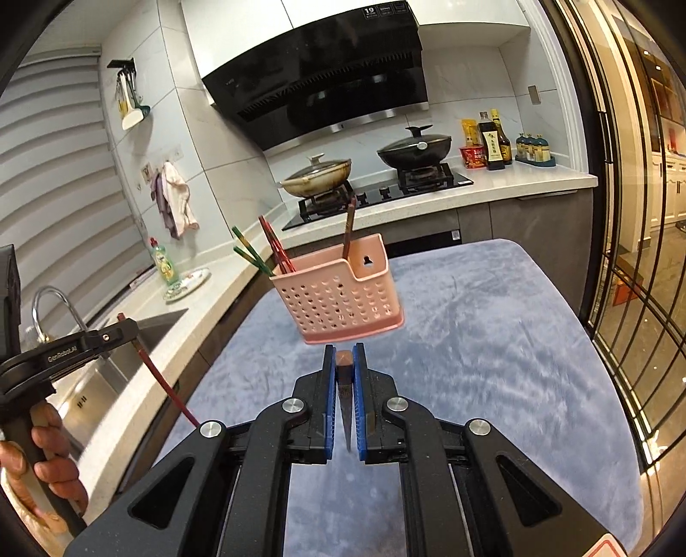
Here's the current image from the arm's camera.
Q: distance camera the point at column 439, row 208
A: 31 in.
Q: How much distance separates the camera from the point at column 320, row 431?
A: 3 in.
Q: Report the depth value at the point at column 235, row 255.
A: 38 in.
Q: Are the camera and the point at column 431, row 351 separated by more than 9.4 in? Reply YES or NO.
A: YES.
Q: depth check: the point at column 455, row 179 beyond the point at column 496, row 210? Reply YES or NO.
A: YES.
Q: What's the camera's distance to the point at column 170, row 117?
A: 28 in.
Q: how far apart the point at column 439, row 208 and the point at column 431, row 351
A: 23 in.
